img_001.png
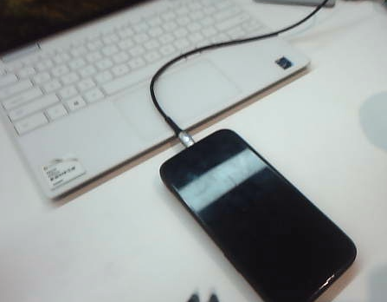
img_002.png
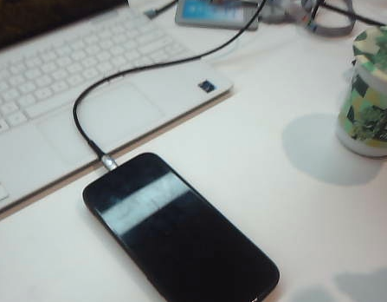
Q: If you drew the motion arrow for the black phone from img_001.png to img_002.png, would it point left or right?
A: left
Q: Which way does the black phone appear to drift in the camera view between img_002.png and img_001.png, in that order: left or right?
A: right
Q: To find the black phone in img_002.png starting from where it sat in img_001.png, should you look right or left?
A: left
